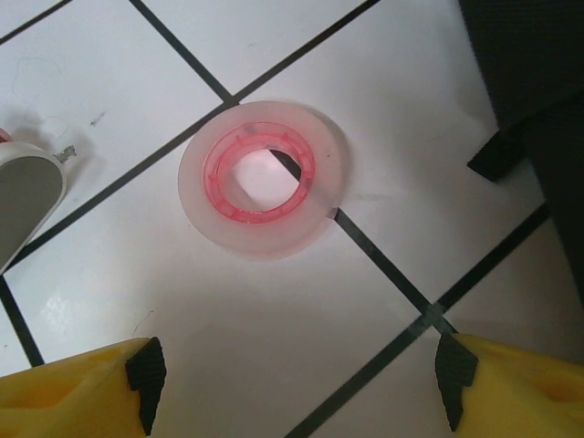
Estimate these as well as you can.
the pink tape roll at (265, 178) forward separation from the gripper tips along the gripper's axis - 48 mm.
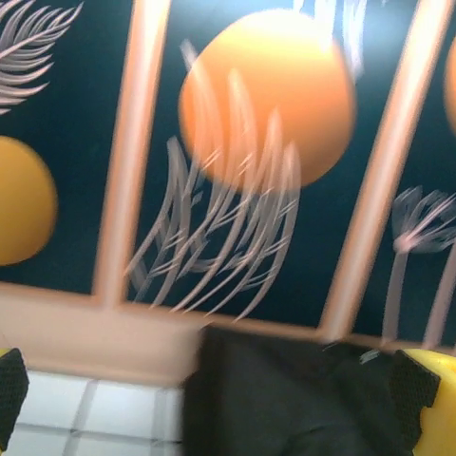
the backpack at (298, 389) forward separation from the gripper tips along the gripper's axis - 225 mm.
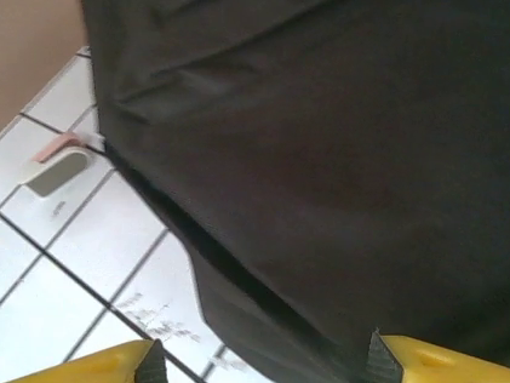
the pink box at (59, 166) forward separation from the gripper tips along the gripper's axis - 326 mm.
